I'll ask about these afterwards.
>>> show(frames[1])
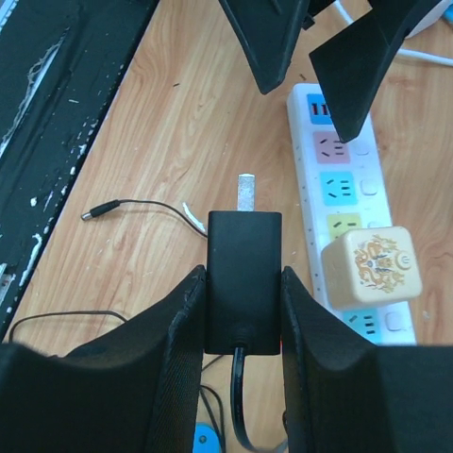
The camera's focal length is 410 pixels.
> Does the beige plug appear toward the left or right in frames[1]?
Right.
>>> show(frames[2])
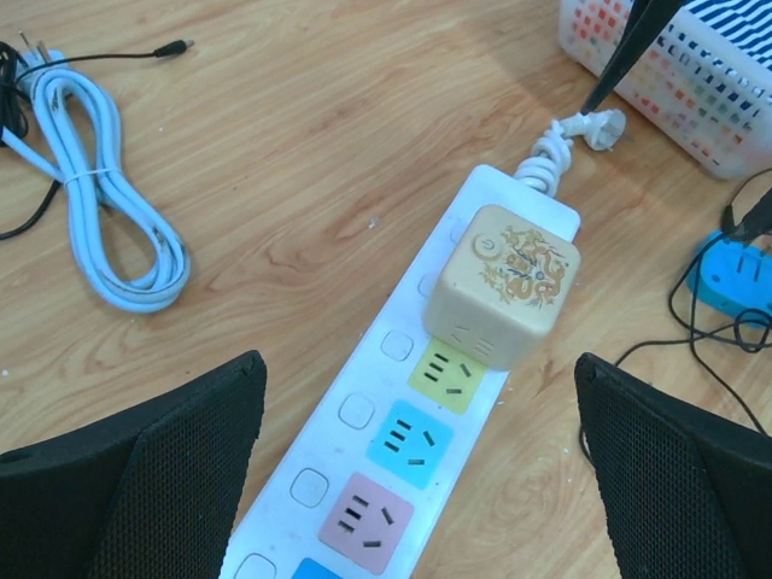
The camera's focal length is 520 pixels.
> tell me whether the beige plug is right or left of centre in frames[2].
Right.
